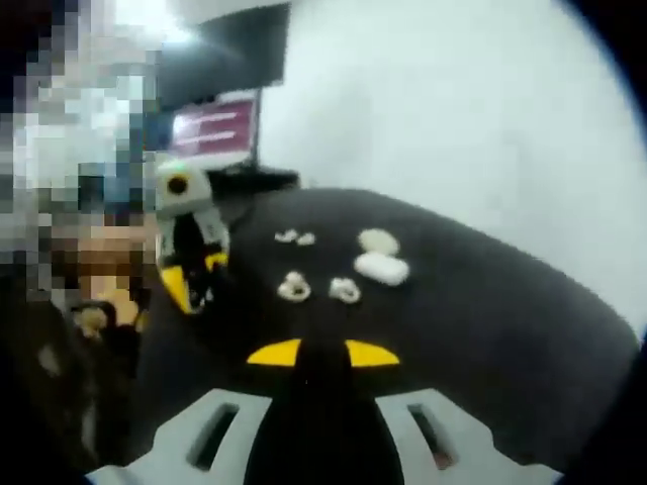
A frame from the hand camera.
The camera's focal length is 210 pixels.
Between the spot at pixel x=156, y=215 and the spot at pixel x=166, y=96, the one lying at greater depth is the spot at pixel x=166, y=96.
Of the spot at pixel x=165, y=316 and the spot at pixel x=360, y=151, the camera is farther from the spot at pixel x=360, y=151.
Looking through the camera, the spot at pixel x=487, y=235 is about 0.425 metres away.
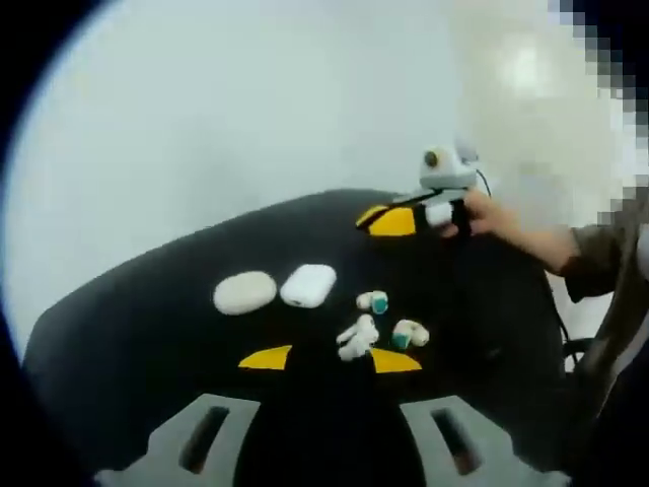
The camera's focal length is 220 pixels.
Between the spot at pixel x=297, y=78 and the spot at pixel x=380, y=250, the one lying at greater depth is the spot at pixel x=297, y=78.
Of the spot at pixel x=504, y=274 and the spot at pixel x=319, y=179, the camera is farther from the spot at pixel x=319, y=179.
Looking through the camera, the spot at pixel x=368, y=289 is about 0.214 metres away.
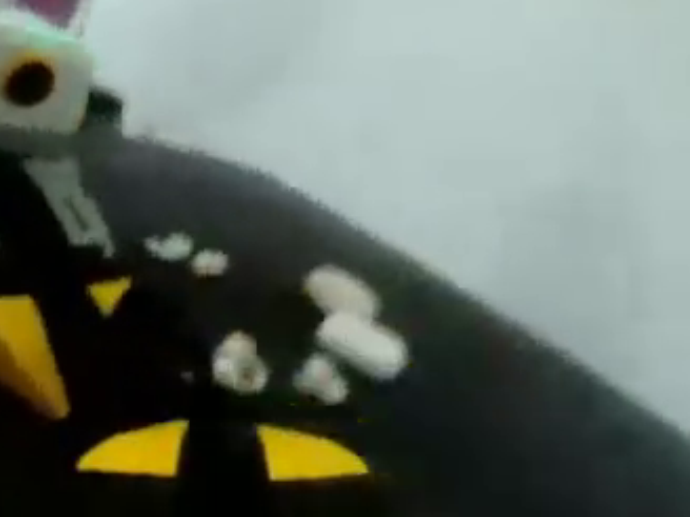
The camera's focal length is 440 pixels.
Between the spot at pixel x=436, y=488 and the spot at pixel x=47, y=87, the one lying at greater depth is the spot at pixel x=436, y=488.
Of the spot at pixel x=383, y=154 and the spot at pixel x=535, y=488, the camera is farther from the spot at pixel x=383, y=154.
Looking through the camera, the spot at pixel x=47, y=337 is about 0.122 metres away.
